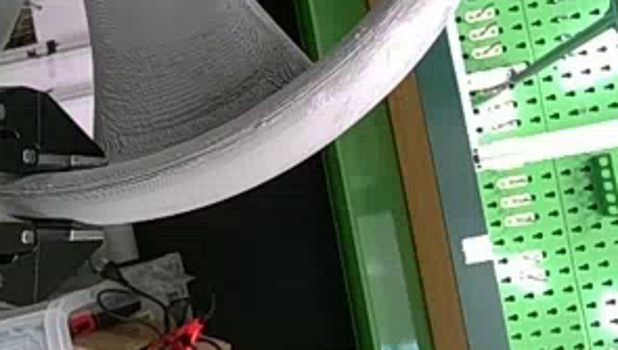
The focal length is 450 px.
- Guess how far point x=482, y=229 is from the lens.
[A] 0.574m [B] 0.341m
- [B]
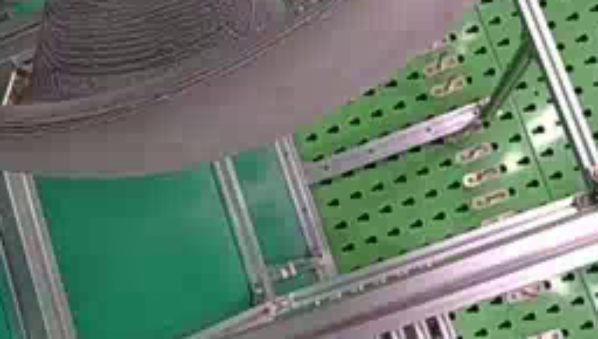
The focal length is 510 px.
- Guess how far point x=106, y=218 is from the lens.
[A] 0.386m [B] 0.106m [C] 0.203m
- [A]
